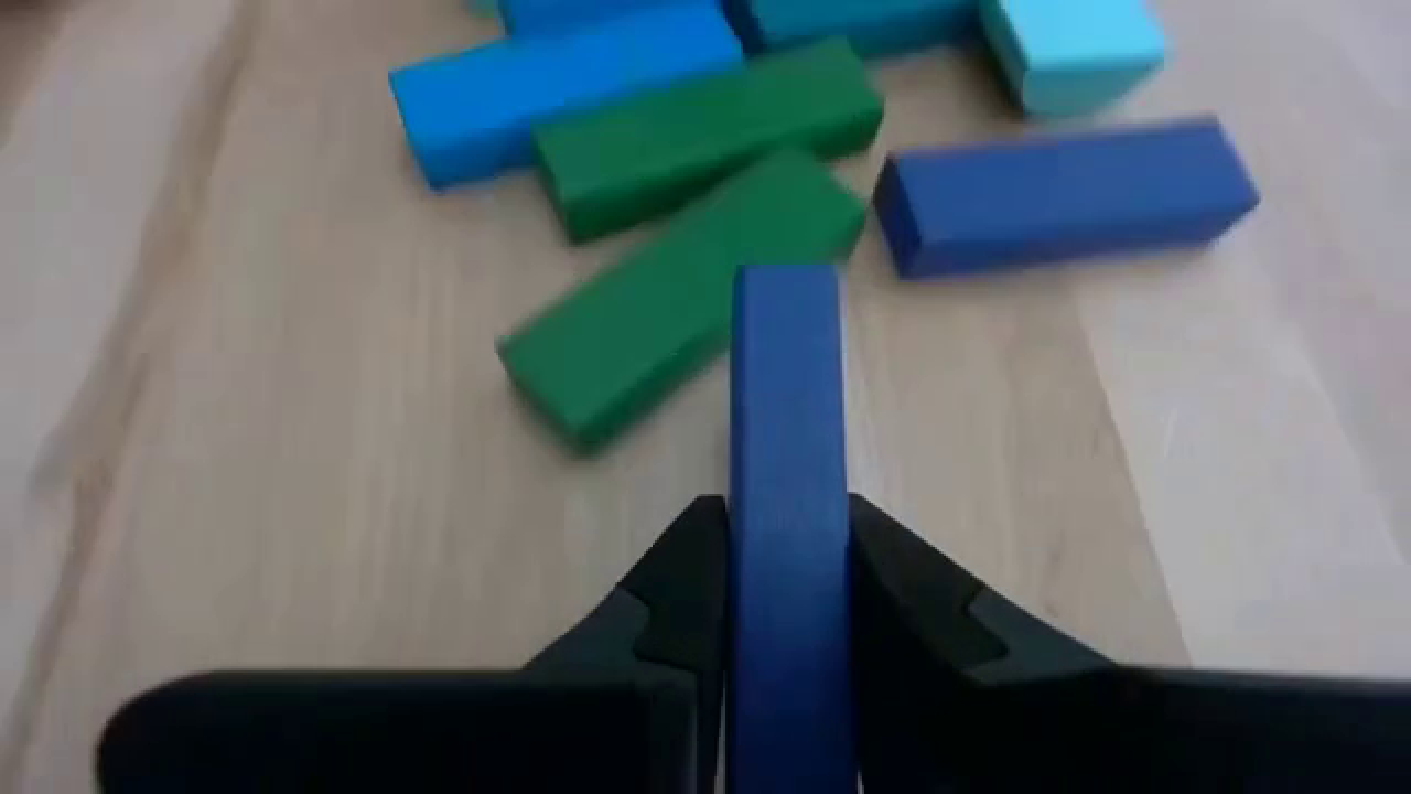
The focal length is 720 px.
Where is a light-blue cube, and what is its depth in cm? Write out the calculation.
Position in the image: (1081, 47)
Endpoints: (999, 58), (1162, 58)
Size in the image = 1162 − 999 = 163 px
Physical size ≈ 3.6 cm
Distance = focal length × physical size ÷ size in the image = 720 × 3.6 ÷ 163 = 15.9 cm
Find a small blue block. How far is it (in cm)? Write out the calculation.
Position in the image: (1143, 188)
Endpoints: (880, 218), (1248, 177)
Size in the image = √((1248 − 880)² + (218 − 177)²) = 370 px
Physical size ≈ 7.7 cm
Distance = focal length × physical size ÷ size in the image = 720 × 7.7 ÷ 370 = 15.0 cm
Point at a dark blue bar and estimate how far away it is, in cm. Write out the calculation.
Position in the image: (790, 695)
Endpoints: (733, 529), (847, 529)
Size in the image = 847 − 733 = 114 px
Physical size ≈ 1.4 cm
Distance = focal length × physical size ÷ size in the image = 720 × 1.4 ÷ 114 = 8.8 cm
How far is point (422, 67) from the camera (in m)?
0.152
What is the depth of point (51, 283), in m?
0.143
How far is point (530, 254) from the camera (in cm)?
15.1
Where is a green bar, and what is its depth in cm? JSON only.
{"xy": [614, 345], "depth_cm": 12.8}
